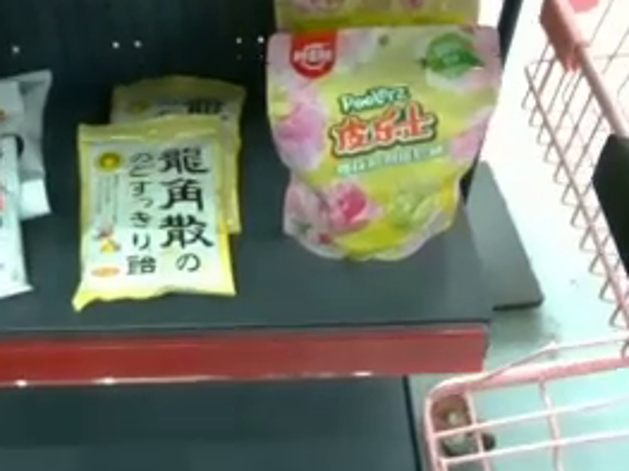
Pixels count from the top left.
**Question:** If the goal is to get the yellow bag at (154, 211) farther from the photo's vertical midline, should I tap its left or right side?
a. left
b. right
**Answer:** b

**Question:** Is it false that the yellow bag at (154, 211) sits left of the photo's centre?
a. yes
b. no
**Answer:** b

